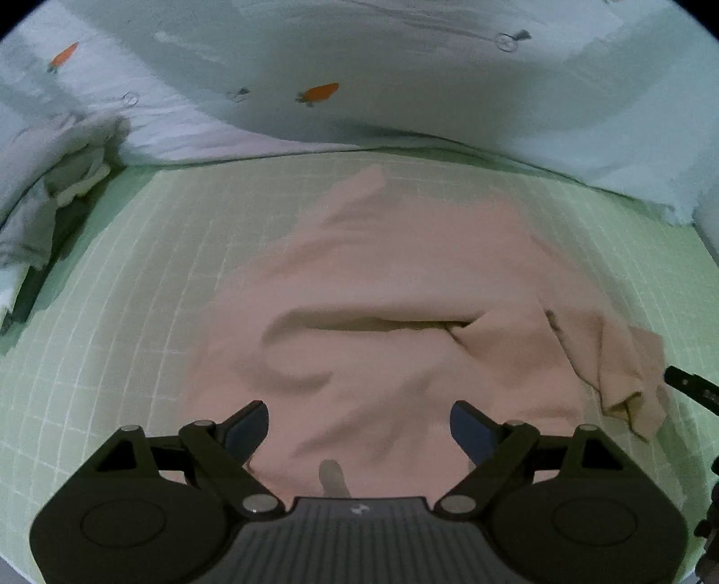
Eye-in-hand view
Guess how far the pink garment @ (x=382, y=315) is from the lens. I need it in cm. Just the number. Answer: 30.1
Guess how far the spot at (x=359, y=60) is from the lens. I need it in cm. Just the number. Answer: 33.8
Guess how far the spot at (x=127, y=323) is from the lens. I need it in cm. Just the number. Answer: 30.3
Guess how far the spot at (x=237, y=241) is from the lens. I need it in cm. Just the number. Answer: 36.6
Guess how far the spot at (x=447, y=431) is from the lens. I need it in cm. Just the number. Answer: 24.5
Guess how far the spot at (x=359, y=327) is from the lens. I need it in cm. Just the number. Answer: 30.1
